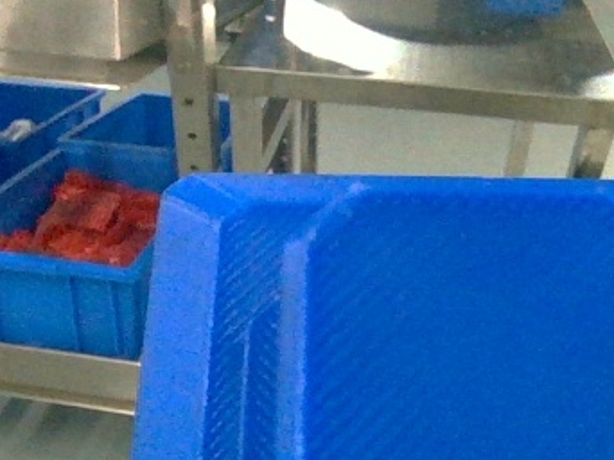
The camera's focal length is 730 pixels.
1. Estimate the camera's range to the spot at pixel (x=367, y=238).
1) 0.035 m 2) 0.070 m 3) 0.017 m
2
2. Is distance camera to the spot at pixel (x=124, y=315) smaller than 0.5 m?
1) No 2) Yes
1
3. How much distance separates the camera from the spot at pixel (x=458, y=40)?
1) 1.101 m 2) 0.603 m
1
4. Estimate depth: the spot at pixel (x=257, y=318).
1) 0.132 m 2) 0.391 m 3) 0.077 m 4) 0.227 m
3
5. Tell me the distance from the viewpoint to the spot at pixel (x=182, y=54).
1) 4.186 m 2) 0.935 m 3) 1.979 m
2
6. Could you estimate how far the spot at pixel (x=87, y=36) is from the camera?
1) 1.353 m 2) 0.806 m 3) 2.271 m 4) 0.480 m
2
